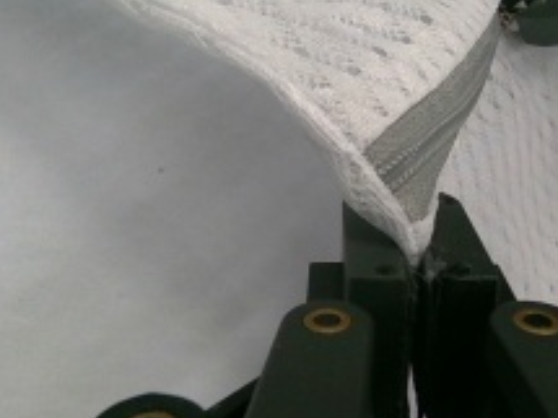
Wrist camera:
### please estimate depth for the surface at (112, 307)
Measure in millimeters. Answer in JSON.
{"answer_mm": 125}

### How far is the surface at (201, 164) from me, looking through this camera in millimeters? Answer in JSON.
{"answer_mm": 142}

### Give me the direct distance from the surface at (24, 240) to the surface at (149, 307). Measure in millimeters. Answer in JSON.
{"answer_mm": 29}

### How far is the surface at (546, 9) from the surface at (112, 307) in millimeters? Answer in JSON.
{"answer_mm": 155}

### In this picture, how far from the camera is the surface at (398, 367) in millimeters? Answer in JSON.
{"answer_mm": 80}

